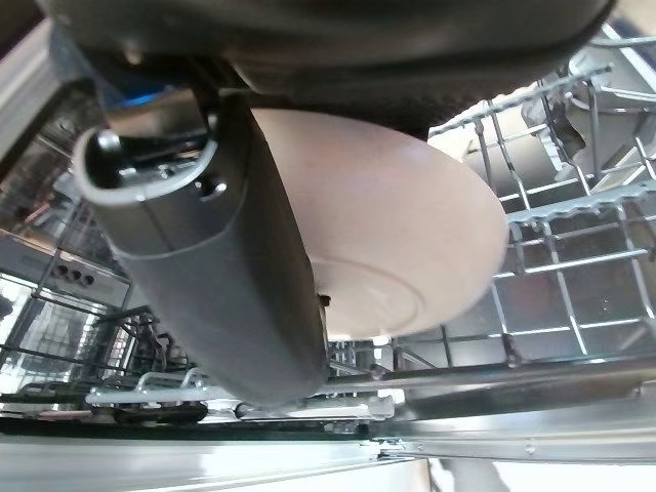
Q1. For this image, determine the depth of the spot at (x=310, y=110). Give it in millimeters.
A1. 71mm

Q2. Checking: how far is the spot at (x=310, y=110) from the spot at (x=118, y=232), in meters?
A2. 0.047m

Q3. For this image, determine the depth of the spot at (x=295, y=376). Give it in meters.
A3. 0.077m

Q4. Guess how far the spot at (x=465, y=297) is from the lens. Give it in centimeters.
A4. 13.8cm

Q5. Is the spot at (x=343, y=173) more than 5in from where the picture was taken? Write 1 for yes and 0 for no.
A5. 0

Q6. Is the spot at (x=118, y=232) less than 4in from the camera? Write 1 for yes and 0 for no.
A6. 1

